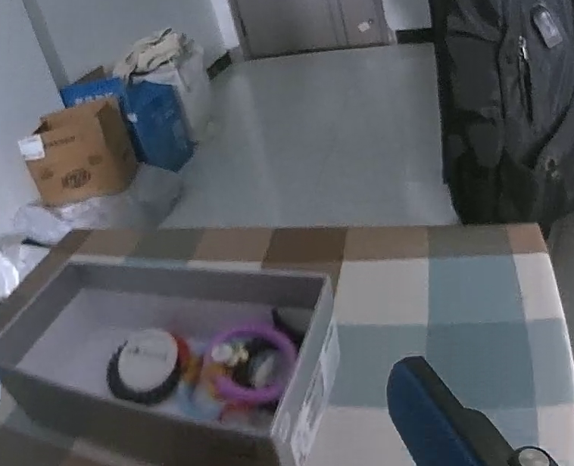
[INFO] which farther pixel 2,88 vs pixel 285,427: Pixel 2,88
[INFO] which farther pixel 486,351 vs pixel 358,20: Pixel 358,20
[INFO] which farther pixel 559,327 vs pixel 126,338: Pixel 126,338
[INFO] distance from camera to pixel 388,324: 282mm
